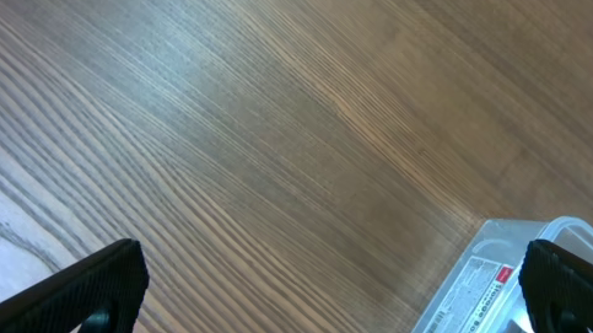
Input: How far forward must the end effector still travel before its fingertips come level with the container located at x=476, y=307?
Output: 11.7 centimetres.
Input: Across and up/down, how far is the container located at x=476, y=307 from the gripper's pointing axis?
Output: 9.6 centimetres right, 16.4 centimetres down.
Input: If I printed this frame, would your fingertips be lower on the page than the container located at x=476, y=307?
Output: No.
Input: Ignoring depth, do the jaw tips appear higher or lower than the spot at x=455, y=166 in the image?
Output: Lower.
